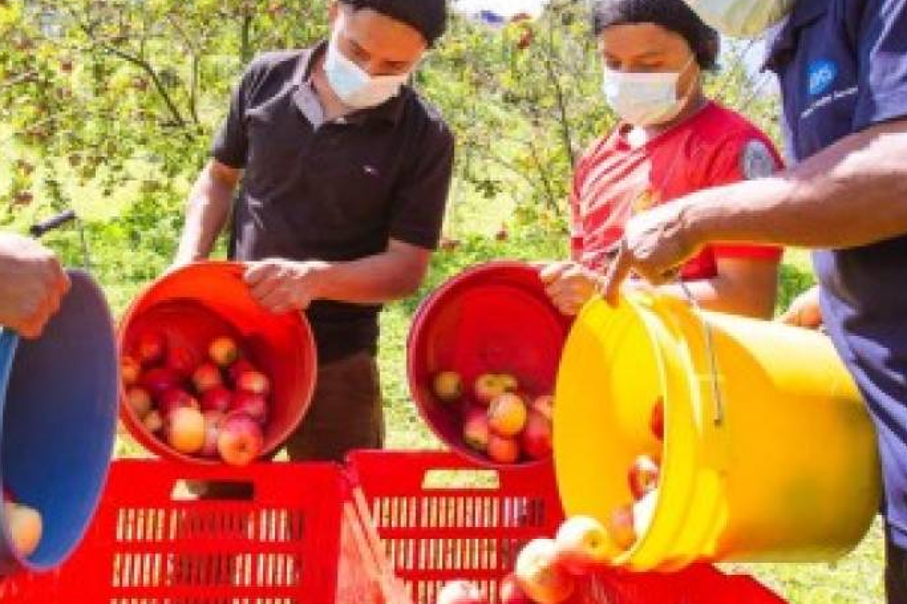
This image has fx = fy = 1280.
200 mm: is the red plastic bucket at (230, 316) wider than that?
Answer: Yep.
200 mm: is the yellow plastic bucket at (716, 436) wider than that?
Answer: Yep.
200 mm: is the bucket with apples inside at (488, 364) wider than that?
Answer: Yep.
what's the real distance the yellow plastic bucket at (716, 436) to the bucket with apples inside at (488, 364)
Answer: Somewhere around 81.9 cm.
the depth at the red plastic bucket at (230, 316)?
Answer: Depth: 200.1 cm.
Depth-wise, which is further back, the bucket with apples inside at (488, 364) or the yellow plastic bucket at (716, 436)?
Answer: The bucket with apples inside lies farther out.
